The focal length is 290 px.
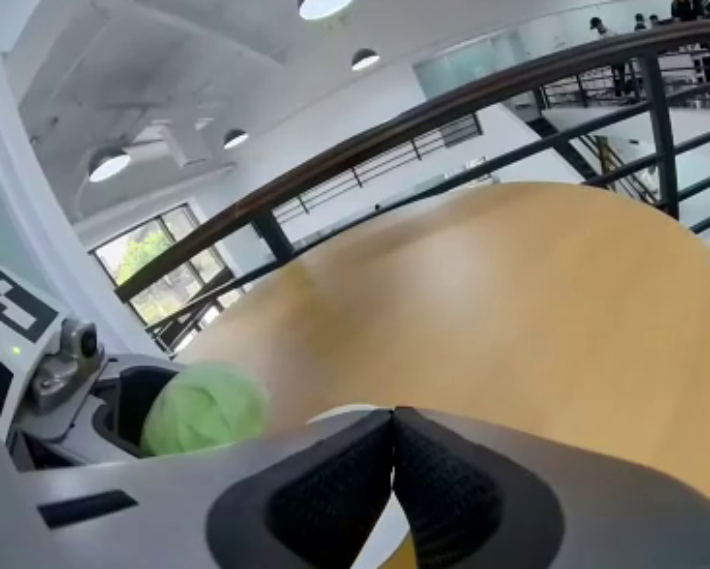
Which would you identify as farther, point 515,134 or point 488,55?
point 488,55

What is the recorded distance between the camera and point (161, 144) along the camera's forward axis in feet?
12.056

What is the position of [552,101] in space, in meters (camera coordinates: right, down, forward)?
(4.574, -4.330, 5.159)

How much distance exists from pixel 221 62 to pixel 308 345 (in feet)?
20.002

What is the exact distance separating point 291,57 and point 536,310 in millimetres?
7129

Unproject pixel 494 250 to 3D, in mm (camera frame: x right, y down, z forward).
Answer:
(198, -47, 383)

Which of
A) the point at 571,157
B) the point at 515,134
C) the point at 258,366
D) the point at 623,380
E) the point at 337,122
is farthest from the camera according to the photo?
the point at 337,122

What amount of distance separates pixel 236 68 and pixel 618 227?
6631 millimetres

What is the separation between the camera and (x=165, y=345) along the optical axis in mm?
5011

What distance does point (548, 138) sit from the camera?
682 millimetres

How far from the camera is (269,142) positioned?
255.75 inches

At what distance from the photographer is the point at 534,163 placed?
336.7 cm

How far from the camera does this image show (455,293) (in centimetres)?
35.3

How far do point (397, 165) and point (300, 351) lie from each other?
6.714 meters

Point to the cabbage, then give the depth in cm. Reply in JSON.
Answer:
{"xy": [202, 409], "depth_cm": 17.3}

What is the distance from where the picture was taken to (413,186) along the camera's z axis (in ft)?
21.144

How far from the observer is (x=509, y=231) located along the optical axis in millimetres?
402

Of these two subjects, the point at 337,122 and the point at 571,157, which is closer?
the point at 571,157
